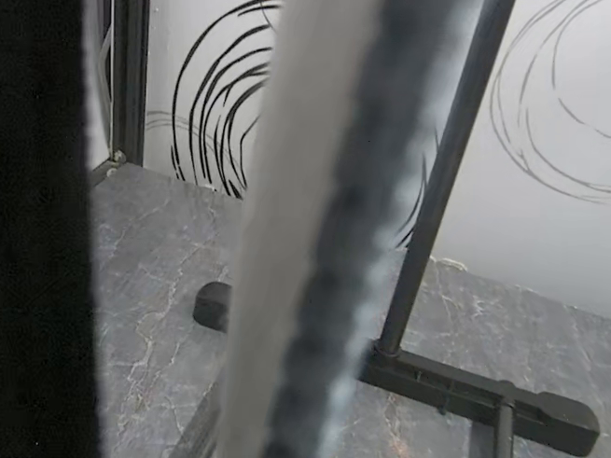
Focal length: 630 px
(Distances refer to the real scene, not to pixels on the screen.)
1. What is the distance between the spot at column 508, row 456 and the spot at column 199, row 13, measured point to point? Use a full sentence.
A string stretched from the spot at column 508, row 456 to the spot at column 199, row 13 would measure 515 millimetres.
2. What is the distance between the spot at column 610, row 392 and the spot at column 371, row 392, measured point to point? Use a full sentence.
A string stretched from the spot at column 610, row 392 to the spot at column 371, row 392 would measure 206 millimetres.
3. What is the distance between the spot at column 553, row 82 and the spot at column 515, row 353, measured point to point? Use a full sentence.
A string stretched from the spot at column 553, row 82 to the spot at column 515, row 353 would measure 238 millimetres.
